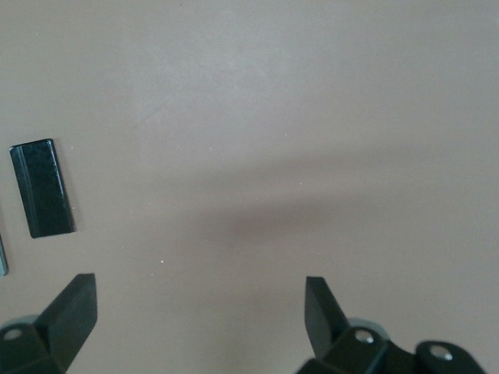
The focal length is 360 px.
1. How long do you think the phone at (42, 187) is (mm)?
157 millimeters.
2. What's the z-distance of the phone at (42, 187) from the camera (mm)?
577 millimeters.
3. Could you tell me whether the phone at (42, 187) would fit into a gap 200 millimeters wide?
Yes.
